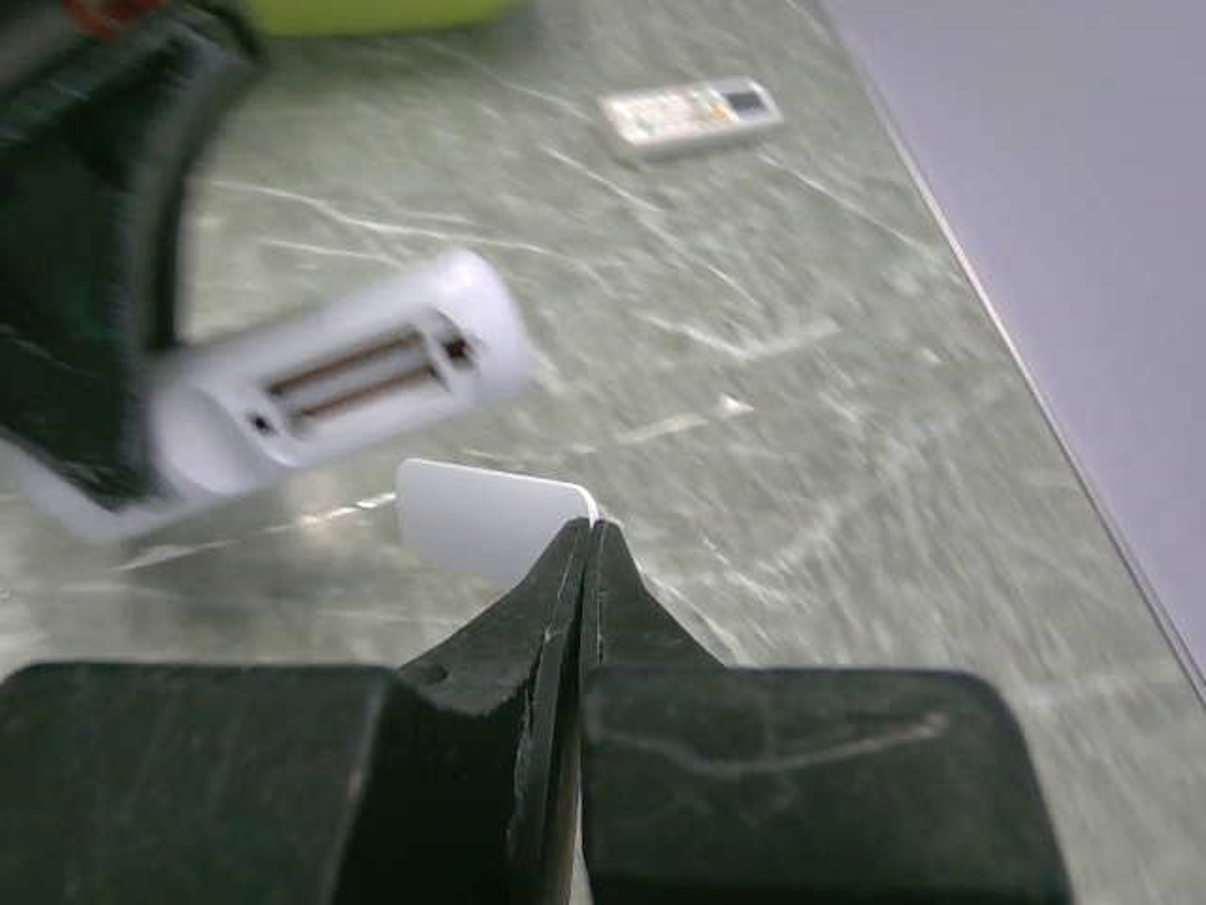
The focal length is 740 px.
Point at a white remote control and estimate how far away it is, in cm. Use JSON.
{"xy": [654, 123], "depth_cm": 48.3}
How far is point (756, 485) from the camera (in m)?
0.430
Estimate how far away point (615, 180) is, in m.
0.476
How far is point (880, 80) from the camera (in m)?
0.662
